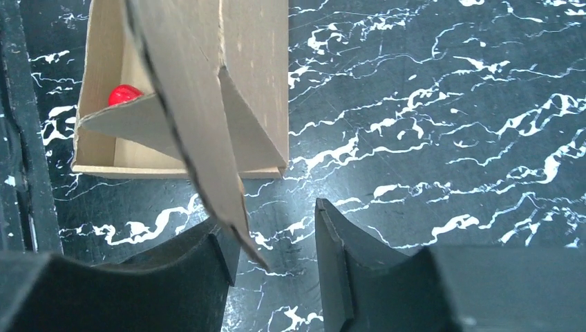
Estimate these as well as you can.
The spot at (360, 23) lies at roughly 34.6 centimeters from the camera.
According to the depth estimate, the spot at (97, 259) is 30.5 centimeters from the camera.
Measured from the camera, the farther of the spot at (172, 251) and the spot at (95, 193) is the spot at (95, 193).
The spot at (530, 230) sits 31.7 centimeters from the camera.
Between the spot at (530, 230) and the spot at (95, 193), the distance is 46.5 centimeters.
